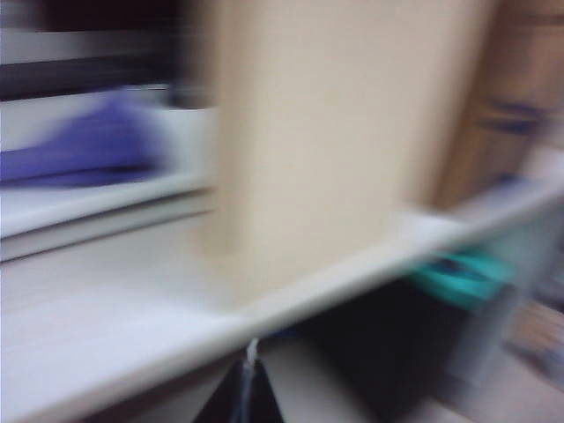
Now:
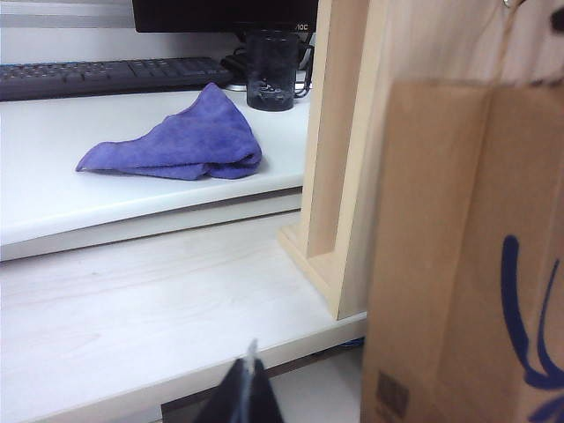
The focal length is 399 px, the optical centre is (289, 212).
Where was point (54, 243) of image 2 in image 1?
out of view
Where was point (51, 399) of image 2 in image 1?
out of view
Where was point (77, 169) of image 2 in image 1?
out of view
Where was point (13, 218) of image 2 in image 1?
out of view
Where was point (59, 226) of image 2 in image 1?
out of view
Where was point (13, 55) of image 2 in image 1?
out of view
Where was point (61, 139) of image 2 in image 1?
out of view
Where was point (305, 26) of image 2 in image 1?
hidden
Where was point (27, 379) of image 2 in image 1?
out of view
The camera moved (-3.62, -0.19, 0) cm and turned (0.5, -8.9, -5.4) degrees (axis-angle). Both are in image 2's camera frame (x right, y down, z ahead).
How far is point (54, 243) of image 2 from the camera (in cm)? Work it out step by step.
Same point in image 1: out of view, so can't triangulate
Estimated depth ≈ 35.2 cm
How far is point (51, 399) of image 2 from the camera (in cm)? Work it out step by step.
Same point in image 1: out of view, so can't triangulate
Estimated depth ≈ 25.2 cm
